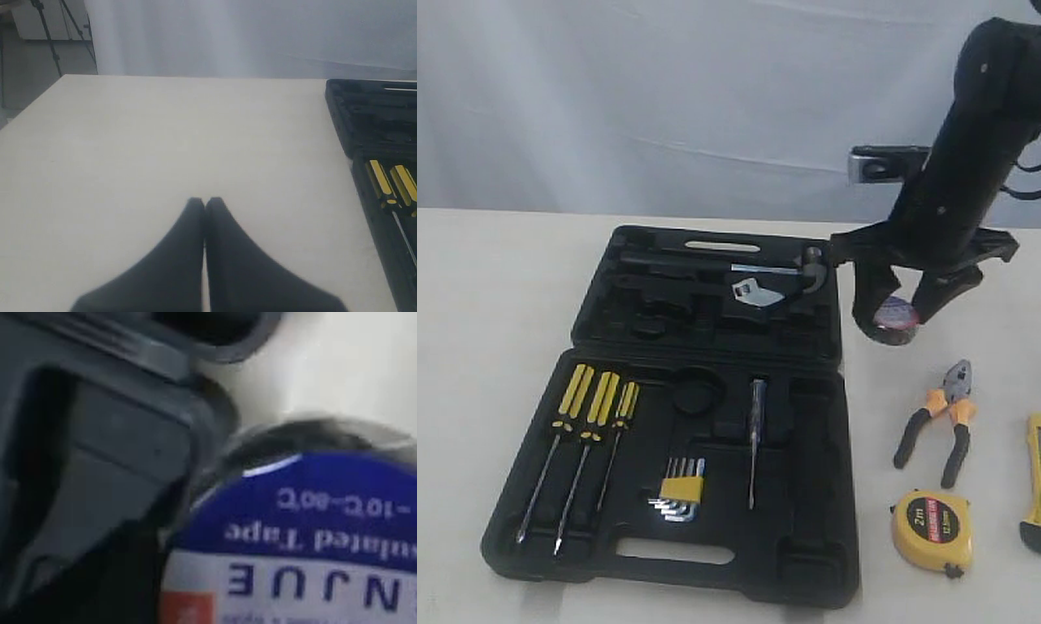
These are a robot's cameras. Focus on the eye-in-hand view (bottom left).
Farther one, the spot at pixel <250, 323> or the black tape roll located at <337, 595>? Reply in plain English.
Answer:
Between the spot at pixel <250, 323> and the black tape roll located at <337, 595>, the more distant from the lens is the spot at pixel <250, 323>.
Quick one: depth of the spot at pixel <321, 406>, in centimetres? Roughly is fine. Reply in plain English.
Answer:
The distance between the lens and the spot at pixel <321, 406> is 21 cm.
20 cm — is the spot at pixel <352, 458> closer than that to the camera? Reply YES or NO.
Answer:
YES
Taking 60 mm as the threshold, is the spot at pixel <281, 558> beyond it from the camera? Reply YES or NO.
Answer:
YES
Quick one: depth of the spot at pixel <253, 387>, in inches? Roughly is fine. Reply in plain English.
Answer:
The range from the camera to the spot at pixel <253, 387> is 9 in.
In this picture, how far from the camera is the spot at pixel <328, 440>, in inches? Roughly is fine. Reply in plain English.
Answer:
Seen from the camera, the spot at pixel <328, 440> lies at a depth of 4 in.
